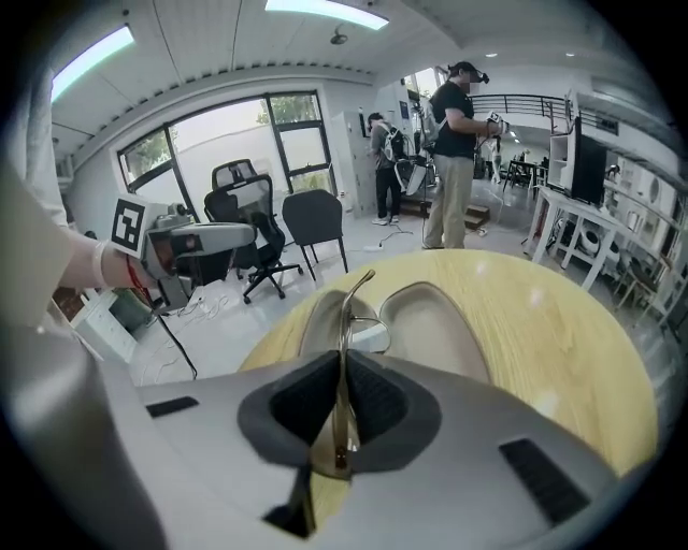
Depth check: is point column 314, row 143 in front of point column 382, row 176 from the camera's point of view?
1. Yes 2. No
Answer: 2
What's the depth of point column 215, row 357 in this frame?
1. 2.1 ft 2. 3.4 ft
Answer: 2
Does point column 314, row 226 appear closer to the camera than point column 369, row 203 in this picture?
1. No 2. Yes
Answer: 2
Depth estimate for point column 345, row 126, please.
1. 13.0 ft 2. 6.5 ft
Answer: 2
